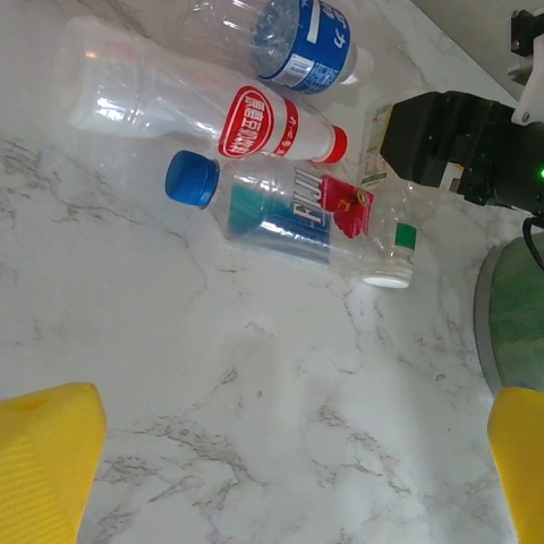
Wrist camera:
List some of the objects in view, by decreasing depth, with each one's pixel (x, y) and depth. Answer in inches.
1. clear plastic bottle: [307, 47]; 11.8 in
2. clear plastic bottle: [287, 207]; 10.8 in
3. clear plastic bottle: [110, 81]; 8.4 in

